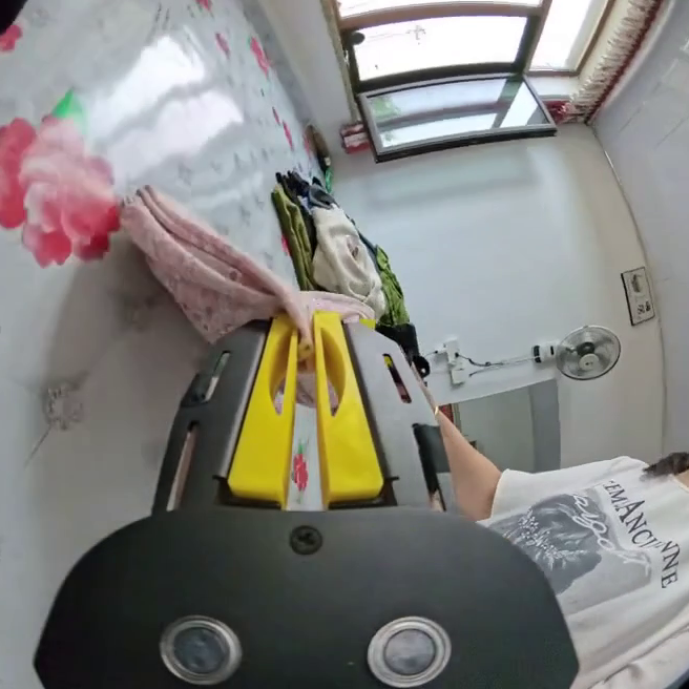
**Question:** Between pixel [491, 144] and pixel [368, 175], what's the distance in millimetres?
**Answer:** 1171 millimetres

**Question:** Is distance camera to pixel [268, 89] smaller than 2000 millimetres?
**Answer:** Yes

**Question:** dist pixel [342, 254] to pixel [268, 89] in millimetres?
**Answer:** 871 millimetres

